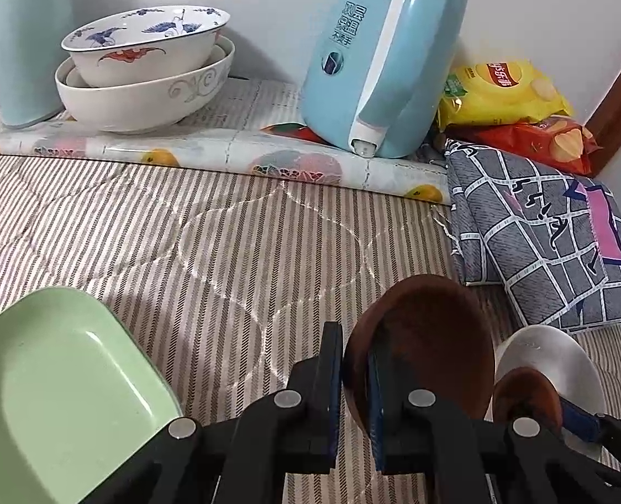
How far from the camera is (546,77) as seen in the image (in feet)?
1.007

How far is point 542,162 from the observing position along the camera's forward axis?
0.982ft

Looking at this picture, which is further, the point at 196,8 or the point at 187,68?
the point at 196,8

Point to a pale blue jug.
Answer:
(25, 28)

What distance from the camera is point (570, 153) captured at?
0.901 feet

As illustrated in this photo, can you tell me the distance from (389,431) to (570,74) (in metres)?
0.574

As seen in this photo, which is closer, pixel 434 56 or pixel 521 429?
pixel 521 429

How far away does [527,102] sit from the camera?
309 mm

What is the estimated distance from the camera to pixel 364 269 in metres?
0.264

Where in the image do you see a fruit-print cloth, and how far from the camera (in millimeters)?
(202, 149), 275 millimeters

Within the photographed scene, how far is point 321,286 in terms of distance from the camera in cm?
24.9

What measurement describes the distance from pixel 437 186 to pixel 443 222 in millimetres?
36

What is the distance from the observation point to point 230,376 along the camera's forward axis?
20.1 centimetres

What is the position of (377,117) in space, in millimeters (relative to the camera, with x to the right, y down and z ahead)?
(53, -110, 258)

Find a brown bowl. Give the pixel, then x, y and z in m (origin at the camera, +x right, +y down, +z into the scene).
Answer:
(427, 337), at (0.046, 0.035, 0.127)

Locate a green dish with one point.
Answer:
(53, 392)

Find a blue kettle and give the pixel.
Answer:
(383,56)

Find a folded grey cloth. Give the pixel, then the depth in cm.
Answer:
[539, 243], 24.3 cm

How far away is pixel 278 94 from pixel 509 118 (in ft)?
0.922

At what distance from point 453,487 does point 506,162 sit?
309mm

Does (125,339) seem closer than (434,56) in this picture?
Yes

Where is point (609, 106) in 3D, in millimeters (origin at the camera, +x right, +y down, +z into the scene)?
(493, -249, 364)

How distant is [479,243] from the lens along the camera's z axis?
0.263 metres
